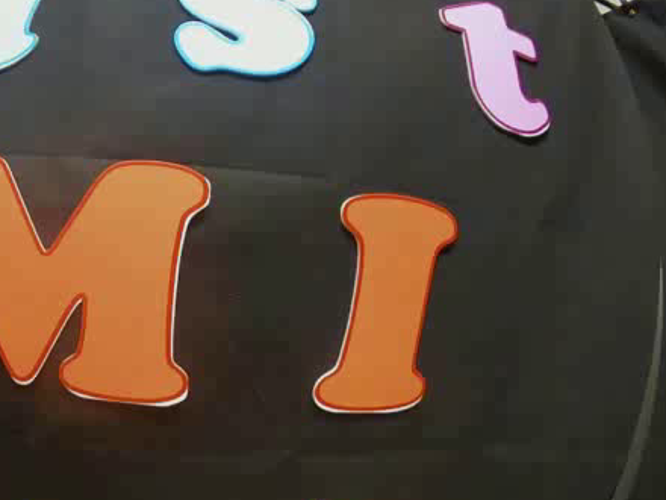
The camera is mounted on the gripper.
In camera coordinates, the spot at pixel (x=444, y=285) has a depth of 644 millimeters.
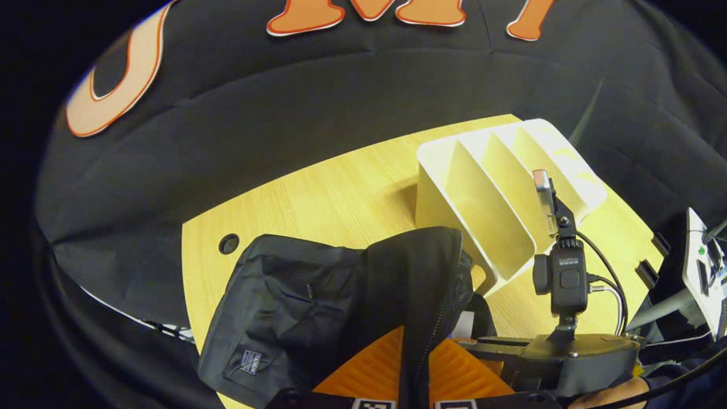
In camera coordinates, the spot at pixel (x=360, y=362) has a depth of 94 millimeters.
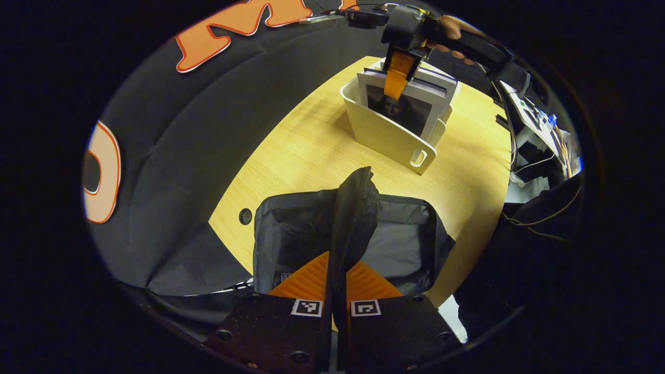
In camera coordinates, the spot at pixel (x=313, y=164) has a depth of 449 millimeters.
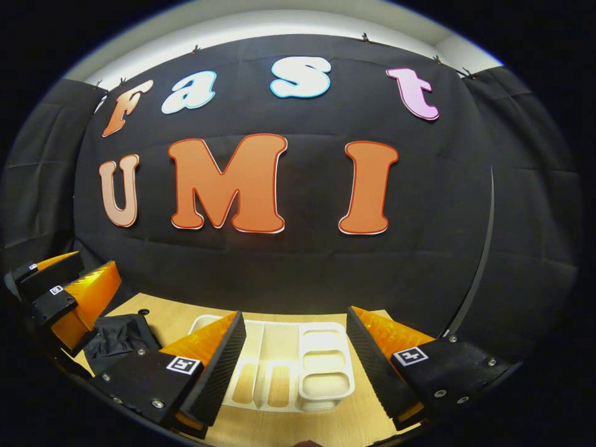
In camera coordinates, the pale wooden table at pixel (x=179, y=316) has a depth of 562 millimeters.
